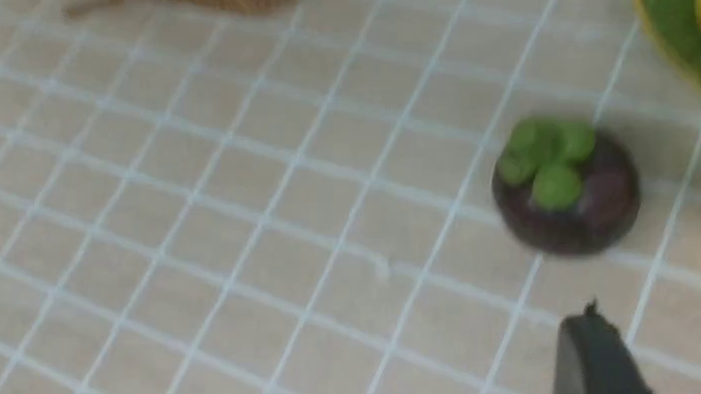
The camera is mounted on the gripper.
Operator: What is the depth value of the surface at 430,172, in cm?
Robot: 47.4 cm
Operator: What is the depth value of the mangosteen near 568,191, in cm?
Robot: 38.3 cm
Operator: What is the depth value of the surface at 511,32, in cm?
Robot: 50.2 cm
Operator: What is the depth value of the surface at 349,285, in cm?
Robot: 45.6 cm
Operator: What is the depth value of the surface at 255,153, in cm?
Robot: 51.4 cm
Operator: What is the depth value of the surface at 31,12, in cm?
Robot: 63.4 cm
